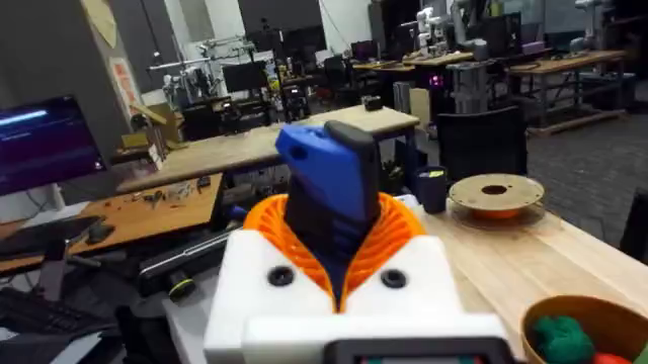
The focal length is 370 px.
Taking depth into account, the spot at (314, 94) and the spot at (227, 59) are 5 feet apart.
The picture puts the spot at (314, 94) at a depth of 19 feet.
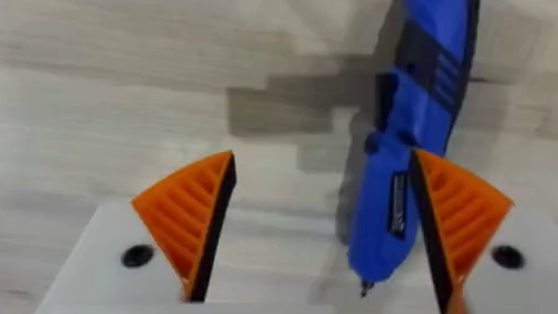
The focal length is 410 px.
Taking depth into account, the spot at (394, 139) and the spot at (55, 250) are 1 foot apart.
The picture puts the spot at (287, 172) at a depth of 1 foot.
